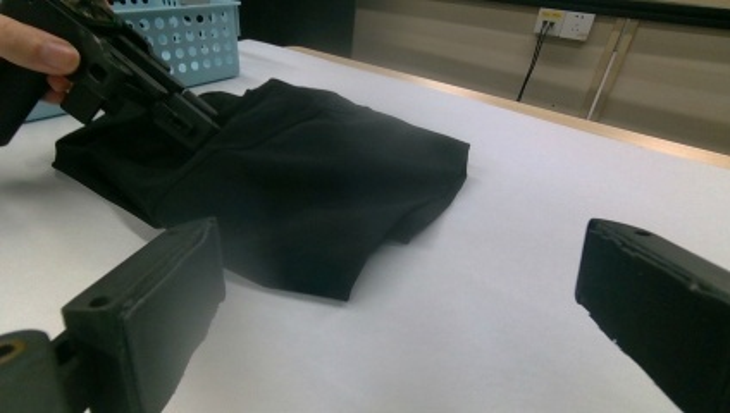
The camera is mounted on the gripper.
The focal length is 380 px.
[INFO] measured depth of the surface at (21,138) (cm): 30.6
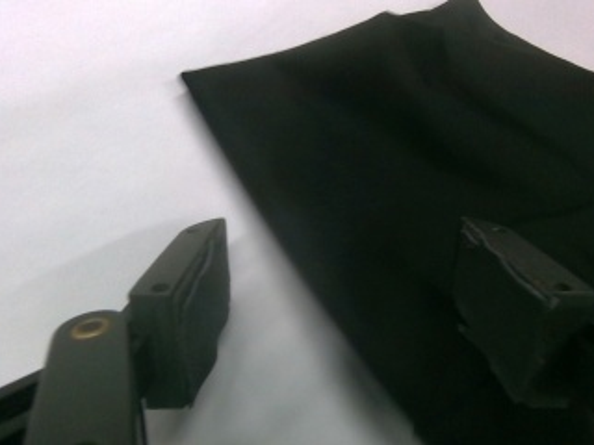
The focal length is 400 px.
[INFO] measured depth of the surface at (500,401) (cm): 9.7
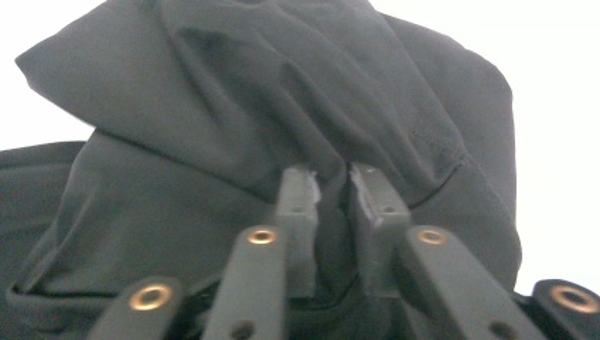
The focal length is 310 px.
[INFO] measured depth of the surface at (246,203) (cm): 10.7
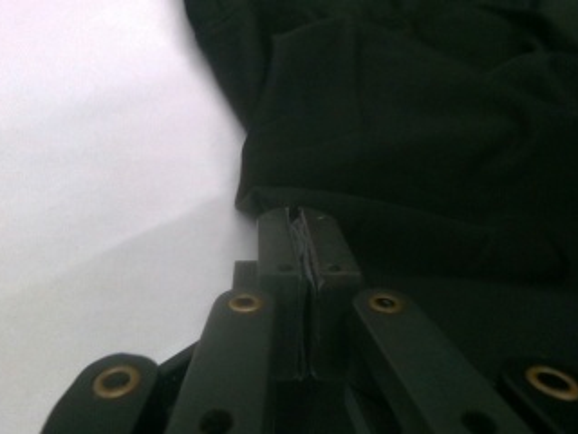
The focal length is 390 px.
[INFO] measured depth of the surface at (470,100) (cm): 18.7
